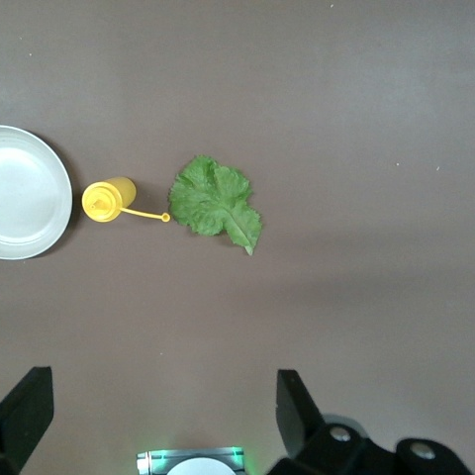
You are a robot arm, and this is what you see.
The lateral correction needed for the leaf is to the right.
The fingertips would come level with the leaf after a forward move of 42.7 cm.
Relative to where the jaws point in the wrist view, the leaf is 8.0 cm up.
